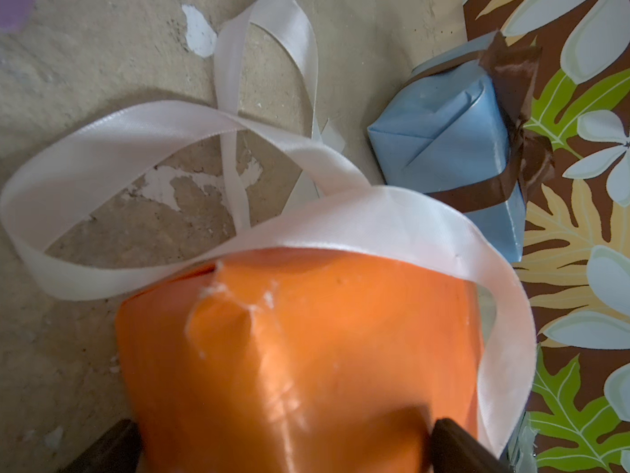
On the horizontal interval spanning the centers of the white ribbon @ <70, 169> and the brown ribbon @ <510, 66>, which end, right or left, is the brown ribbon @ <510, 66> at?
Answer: right
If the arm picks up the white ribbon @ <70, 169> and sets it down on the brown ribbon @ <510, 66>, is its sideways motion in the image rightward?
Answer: yes
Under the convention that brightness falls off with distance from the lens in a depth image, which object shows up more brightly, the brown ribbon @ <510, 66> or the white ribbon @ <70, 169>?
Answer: the white ribbon
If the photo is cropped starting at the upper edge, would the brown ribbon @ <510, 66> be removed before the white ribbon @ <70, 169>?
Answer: yes
